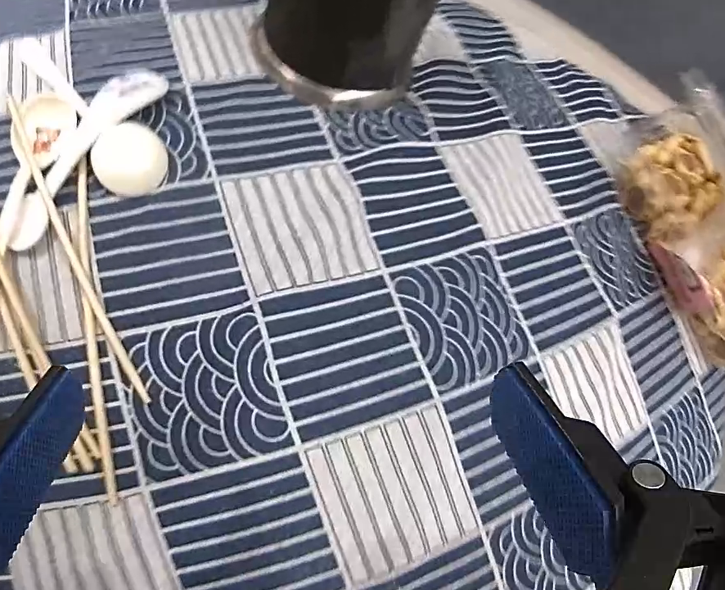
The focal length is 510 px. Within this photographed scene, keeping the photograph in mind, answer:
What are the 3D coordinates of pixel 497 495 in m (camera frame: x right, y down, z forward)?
(0.075, 0.107, 0.249)

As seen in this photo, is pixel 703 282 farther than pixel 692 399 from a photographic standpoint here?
No

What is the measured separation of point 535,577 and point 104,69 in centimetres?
40.1

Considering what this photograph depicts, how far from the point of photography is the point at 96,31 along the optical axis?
0.276m

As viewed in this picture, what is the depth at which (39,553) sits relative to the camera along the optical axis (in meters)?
0.172

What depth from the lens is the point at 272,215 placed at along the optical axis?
0.267 meters

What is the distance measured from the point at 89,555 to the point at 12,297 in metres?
0.129

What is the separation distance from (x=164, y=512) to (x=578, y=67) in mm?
483

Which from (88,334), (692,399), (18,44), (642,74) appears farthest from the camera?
(642,74)

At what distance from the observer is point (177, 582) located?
0.189 metres

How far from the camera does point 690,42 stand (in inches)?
14.87

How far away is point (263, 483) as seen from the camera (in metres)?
0.218

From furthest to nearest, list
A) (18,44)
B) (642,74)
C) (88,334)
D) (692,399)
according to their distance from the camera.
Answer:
1. (642,74)
2. (692,399)
3. (18,44)
4. (88,334)

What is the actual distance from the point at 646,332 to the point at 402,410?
0.654 ft

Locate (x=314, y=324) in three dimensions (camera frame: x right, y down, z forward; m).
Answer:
(-0.024, 0.015, 0.253)

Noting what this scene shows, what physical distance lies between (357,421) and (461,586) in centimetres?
10.6

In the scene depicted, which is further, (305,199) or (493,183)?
(493,183)

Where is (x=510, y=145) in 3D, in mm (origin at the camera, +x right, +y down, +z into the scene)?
(108, -103, 340)

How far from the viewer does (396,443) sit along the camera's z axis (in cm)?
24.4

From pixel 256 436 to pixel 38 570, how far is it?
0.125 m

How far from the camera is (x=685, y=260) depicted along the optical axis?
0.995ft

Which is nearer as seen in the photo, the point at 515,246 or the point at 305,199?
the point at 305,199

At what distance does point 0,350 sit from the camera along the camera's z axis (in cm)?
19.6
